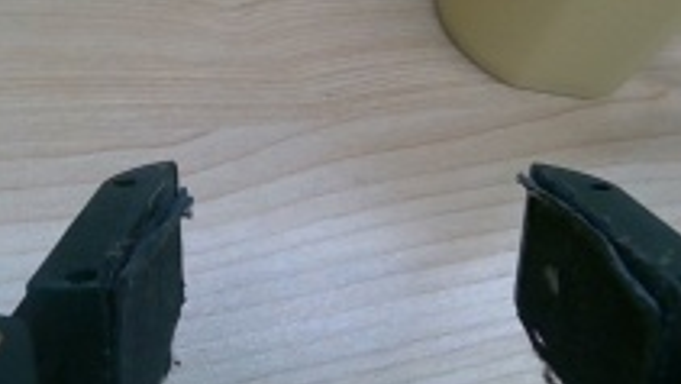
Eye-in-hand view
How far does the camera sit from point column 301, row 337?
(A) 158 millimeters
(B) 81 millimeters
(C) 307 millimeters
A

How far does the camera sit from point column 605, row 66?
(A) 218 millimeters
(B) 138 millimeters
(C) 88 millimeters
A

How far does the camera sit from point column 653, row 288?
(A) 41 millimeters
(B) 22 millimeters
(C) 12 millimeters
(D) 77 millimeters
D

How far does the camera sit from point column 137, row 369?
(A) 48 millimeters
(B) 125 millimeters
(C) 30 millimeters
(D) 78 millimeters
D

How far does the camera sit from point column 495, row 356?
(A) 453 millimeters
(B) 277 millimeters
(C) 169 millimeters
C

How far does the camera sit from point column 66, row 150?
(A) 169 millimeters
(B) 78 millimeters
A

